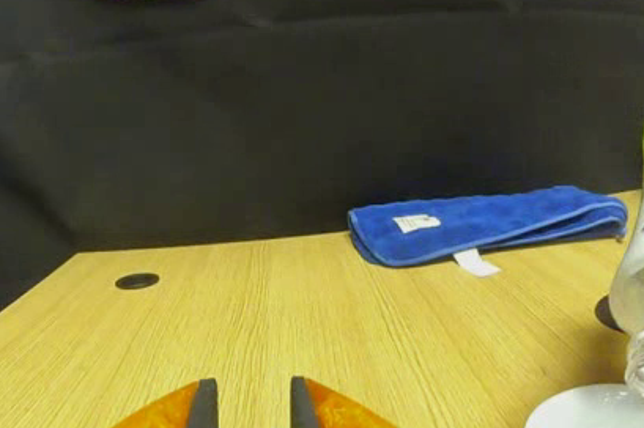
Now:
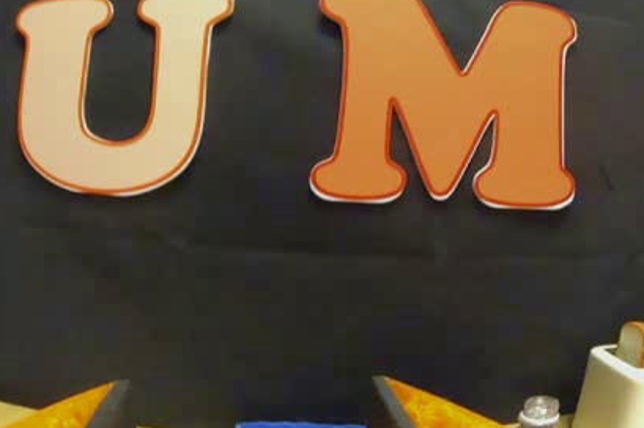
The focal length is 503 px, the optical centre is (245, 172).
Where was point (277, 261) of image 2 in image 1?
[365, 34]
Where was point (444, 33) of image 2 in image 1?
out of view
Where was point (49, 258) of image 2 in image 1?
[134, 74]
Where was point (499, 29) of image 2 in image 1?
out of view
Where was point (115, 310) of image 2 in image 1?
[212, 112]
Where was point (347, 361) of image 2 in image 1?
[441, 131]
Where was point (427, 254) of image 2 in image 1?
[499, 7]
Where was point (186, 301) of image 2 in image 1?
[282, 88]
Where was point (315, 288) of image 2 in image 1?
[405, 57]
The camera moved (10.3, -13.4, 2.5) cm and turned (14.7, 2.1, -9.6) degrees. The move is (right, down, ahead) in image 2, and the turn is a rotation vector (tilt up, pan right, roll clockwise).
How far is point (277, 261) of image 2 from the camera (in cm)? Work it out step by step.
In image 1: (365, 34)
Lens distortion: too large to triangulate
Depth by eye ≈ 59.6 cm
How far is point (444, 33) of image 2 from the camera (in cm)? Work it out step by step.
In image 1: out of view, so can't triangulate
Depth by eye ≈ 57.8 cm
